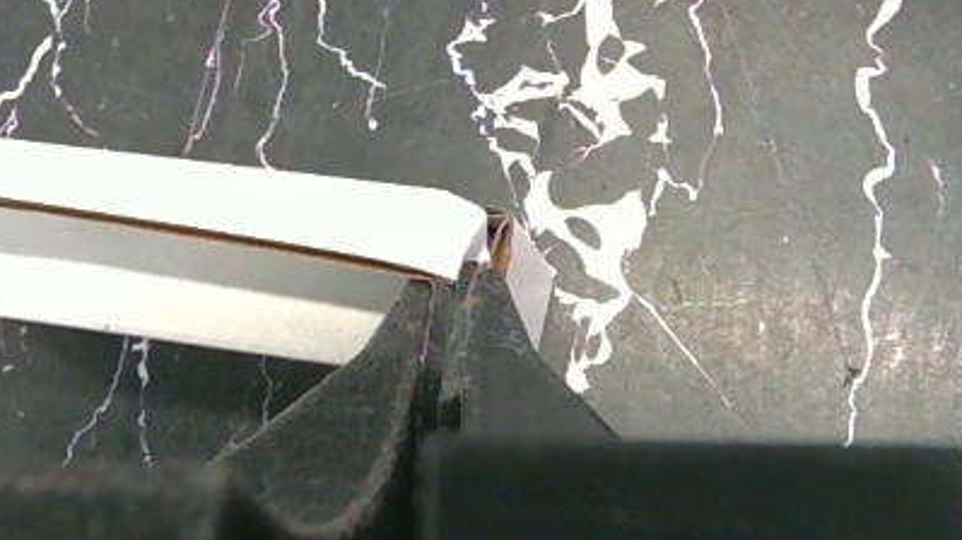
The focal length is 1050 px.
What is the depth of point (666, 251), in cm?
23.2
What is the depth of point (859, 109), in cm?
23.6
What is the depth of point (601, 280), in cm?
23.2
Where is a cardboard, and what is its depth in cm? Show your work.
Pixel: (225, 256)
Endpoints: (68, 327), (90, 150)
Span in the image = √((90 − 68)² + (327 − 150)²) = 178 px
Real span ≈ 2.7 cm
Distance from the camera = focal length × real span / span in the image = 1050 × 2.7 / 178 = 15.9 cm
